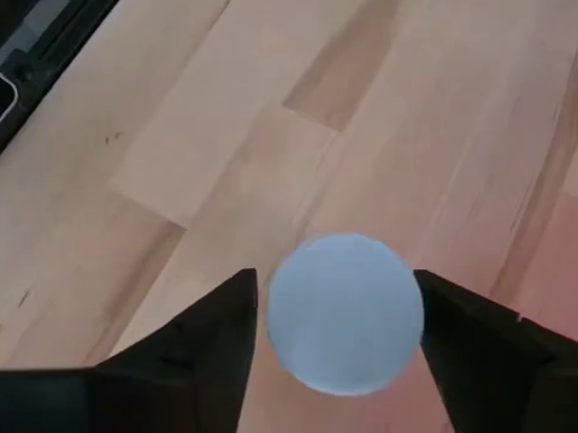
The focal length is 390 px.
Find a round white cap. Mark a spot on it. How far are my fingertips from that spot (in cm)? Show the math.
Where the fingertips would meet: at (342, 284), depth ≈ 10.9 cm
Round white cap: at (346, 309), depth ≈ 8.7 cm
Forward = object depth − fingertip depth = 8.7 − 10.9 = -2.2 cm
Right of the fingertips ≈ -0.1 cm
Down from the fingertips ≈ 0.2 cm
Straight-line distance = √(forward² + right² + down²) = √((-2.2)² + (-0.1)² + 0.2²) = 2.2 cm
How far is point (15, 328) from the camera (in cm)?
15.3
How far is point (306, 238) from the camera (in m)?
0.160
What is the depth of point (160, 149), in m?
0.171
